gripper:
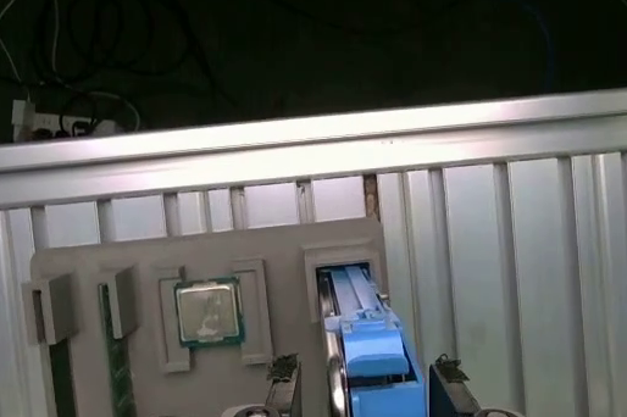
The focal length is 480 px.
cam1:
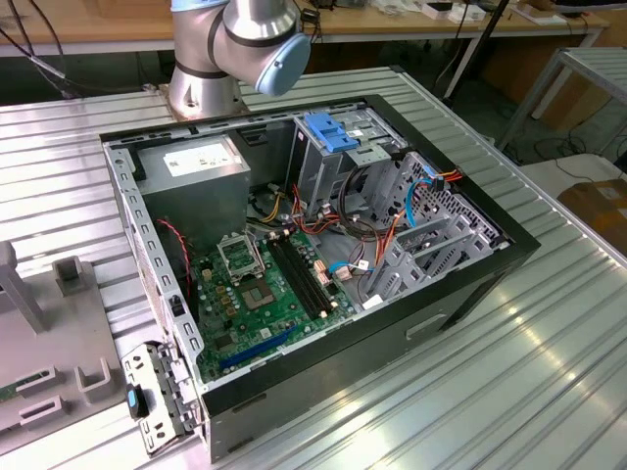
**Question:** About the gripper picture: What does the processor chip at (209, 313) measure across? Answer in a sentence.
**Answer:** I'd put it at 36 millimetres.

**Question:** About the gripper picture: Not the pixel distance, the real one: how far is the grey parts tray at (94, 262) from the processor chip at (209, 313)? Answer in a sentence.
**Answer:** The distance is about 74 millimetres.

